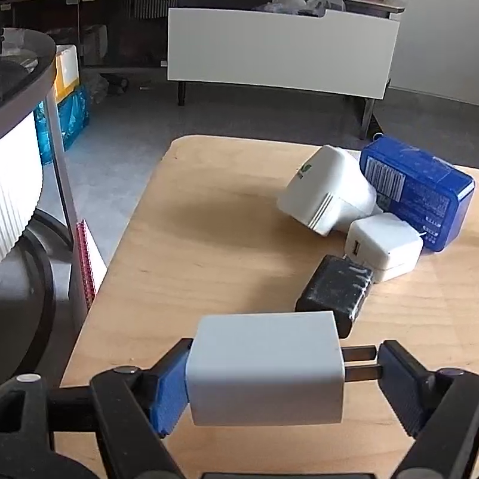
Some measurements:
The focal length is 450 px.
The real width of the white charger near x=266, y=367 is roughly 4.7 cm.
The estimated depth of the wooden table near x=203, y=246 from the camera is 30.2 cm.
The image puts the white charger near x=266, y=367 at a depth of 12.8 cm.
